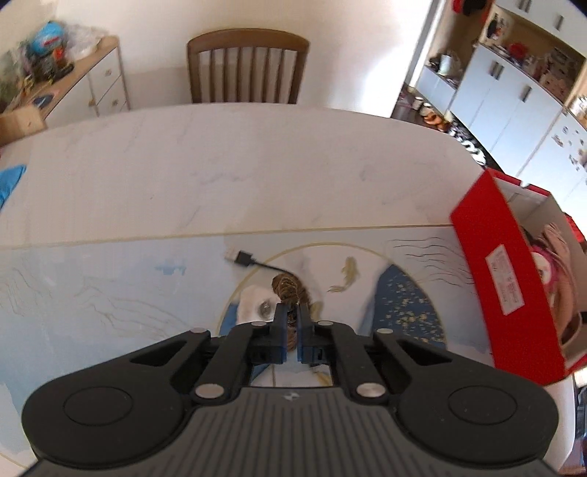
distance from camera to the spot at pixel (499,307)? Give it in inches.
It's 10.2in away.
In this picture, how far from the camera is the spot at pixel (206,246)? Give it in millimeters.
I'd say 293mm.
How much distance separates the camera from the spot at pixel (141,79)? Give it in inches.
Its depth is about 34.5in.
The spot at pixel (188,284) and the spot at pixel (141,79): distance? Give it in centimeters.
roughly 109.2cm
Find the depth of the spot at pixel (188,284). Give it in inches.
10.4in from the camera.
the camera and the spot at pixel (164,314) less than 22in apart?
yes
